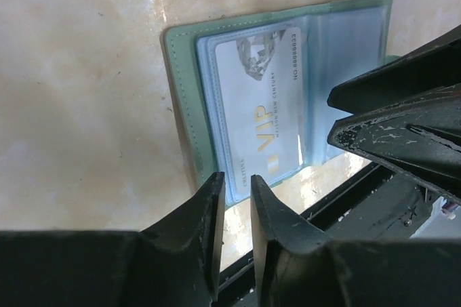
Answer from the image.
Physically, the pale credit card is about 9cm in length.
Measured from the camera, the pale credit card is 15cm away.
